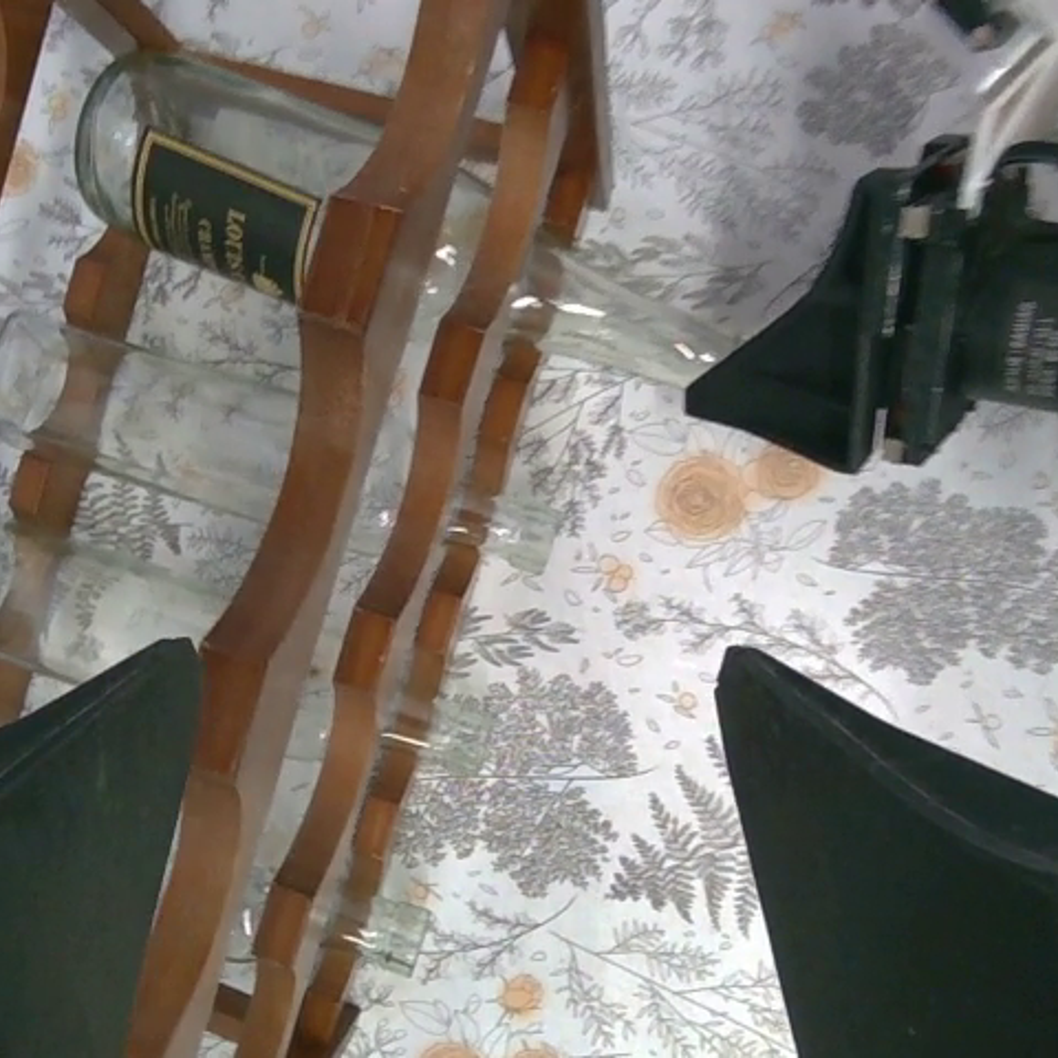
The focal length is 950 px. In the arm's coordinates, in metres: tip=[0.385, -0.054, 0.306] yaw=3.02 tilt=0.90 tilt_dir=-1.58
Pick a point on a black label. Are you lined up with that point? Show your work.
Black label: pixel (221, 219)
Going straight down, the gripper lands at: (565, 590)
Offset right in the picture ≈ -0.136 m
Offset up in the picture ≈ 0.155 m
Picture right, in the arm's axes = (cos(yaw), sin(yaw)) = (cos(3.02), sin(3.02)) = (-0.993, 0.121)
Picture up, in the arm's axes = (-sin(yaw), cos(yaw)) = (-0.121, -0.993)
Move = offset right × picture right + offset up × picture up = -0.136 × (-0.993, 0.121) + 0.155 × (-0.121, -0.993) = (0.116, -0.170) m
Goal = tip + move = (0.385, -0.054) + (0.116, -0.170) = (0.501, -0.224) m
Length of the move = √(0.116² + (-0.170)²) = 0.206 m
Lined up (within 0.02 m)? 0.206 ≥ 0.02, so no
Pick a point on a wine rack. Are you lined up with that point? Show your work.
Wine rack: pixel (545, 144)
Going straight down, the gripper lands at: (565, 590)
Offset right in the picture ≈ 0.002 m
Offset up in the picture ≈ 0.149 m
Picture right, in the arm's axes = (cos(yaw), sin(yaw)) = (cos(3.02), sin(3.02)) = (-0.993, 0.121)
Picture up, in the arm's axes = (-sin(yaw), cos(yaw)) = (-0.121, -0.993)
Move = offset right × picture right + offset up × picture up = 0.002 × (-0.993, 0.121) + 0.149 × (-0.121, -0.993) = (-0.020, -0.148) m
Goal = tip + move = (0.385, -0.054) + (-0.020, -0.148) = (0.365, -0.202) m
Length of the move = √((-0.020)² + (-0.148)²) = 0.149 m
Lined up (within 0.02 m)? 0.149 ≥ 0.02, so no
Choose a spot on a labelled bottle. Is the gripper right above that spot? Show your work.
Labelled bottle: pixel (214, 159)
Going straight down, the gripper lands at: (565, 590)
Offset right in the picture ≈ -0.138 m
Offset up in the picture ≈ 0.178 m
Picture right, in the arm's axes = (cos(yaw), sin(yaw)) = (cos(3.02), sin(3.02)) = (-0.993, 0.121)
Picture up, in the arm's axes = (-sin(yaw), cos(yaw)) = (-0.121, -0.993)
Move = offset right × picture right + offset up × picture up = -0.138 × (-0.993, 0.121) + 0.178 × (-0.121, -0.993) = (0.115, -0.193) m
Goal = tip + move = (0.385, -0.054) + (0.115, -0.193) = (0.500, -0.247) m
Length of the move = √(0.115² + (-0.193)²) = 0.225 m
Lined up (within 0.02 m)? 0.225 ≥ 0.02, so no
